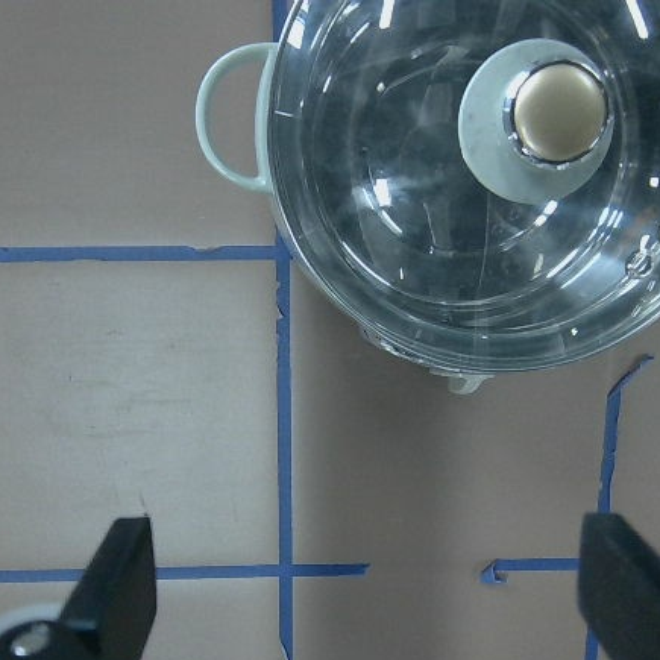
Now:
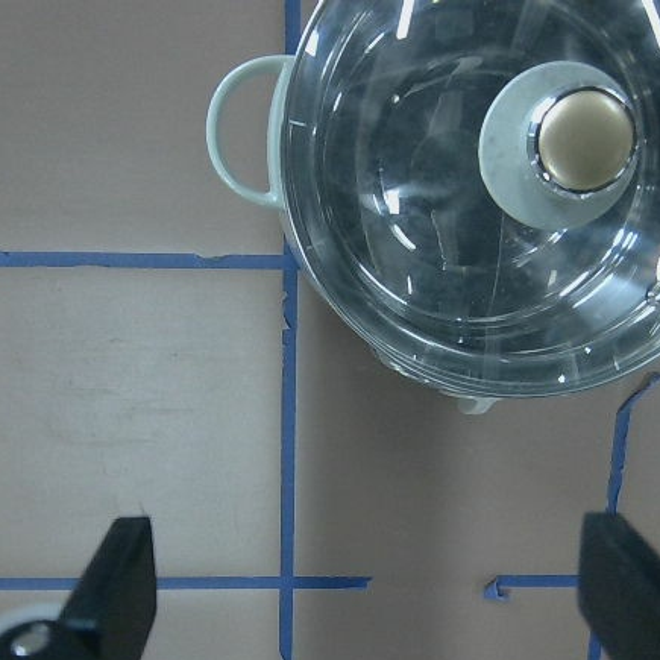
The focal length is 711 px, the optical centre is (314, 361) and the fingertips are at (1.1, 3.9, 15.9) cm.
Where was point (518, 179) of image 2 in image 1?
[497, 155]
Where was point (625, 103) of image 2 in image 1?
[598, 77]
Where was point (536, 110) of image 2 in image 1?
[510, 85]
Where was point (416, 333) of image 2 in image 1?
[406, 311]
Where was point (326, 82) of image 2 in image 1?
[311, 67]
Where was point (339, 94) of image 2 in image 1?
[326, 81]
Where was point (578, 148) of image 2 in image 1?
[553, 120]
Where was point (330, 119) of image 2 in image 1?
[315, 103]
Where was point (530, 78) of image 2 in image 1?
[505, 55]
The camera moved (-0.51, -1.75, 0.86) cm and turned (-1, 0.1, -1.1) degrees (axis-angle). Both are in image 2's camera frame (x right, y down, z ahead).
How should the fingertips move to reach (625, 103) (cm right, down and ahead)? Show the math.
Match in image 1: (598, 77)
Lens distortion: small
With the camera's turn undone = (598, 77) rotated by (1, -0.1, 1.1) degrees = (604, 68)
Shift in y = 68 − 103 = -35 px
Pixels from centre = 68 − 361 = -293 px
Depth = (focal length × move down − pixels from centre × move ahead) / shift = (711 × (-1.75) − (-293) × 0.86) / (-35) = (-1244.25 − (-251.98)) / (-35) = -992.27 / (-35) = 28.4 cm
Right of the camera = (x − centre x) × depth / focal length = (625 − 314) × 28.4 / 711 = 12.4 cm
Down from the camera = (y − centre y) × depth / focal length = (103 − 361) × 28.4 / 711 = -10.3 cm
From the fingertips = (right, down, depth) − fingertips = (12.4, -10.3, 28.4) − (1.1, 3.9, 15.9) = (11.3, -14.2, 12.5) cm
Would the fingertips close on that exact spot? no
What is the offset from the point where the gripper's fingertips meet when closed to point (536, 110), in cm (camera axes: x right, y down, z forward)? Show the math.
Match in image 1: (510, 85)
Lens distortion: small
With the camera's turn undone = (510, 85) rotated by (1, -0.1, 1.1) degrees = (515, 75)
Shift in y = 75 − 110 = -35 px
Pixels from centre = 75 − 361 = -286 px
Depth = (focal length × move down − pixels from centre × move ahead) / shift = (711 × (-1.75) − (-286) × 0.86) / (-35) = (-1244.25 − (-245.96)) / (-35) = -998.29 / (-35) = 28.5 cm
Right of the camera = (x − centre x) × depth / focal length = (536 − 314) × 28.5 / 711 = 8.9 cm
Down from the camera = (y − centre y) × depth / focal length = (110 − 361) × 28.5 / 711 = -10.1 cm
From the fingertips = (right, down, depth) − fingertips = (8.9, -10.1, 28.5) − (1.1, 3.9, 15.9) = (7.8, -14.0, 12.6) cm
Would the fingertips close on that exact spot? no
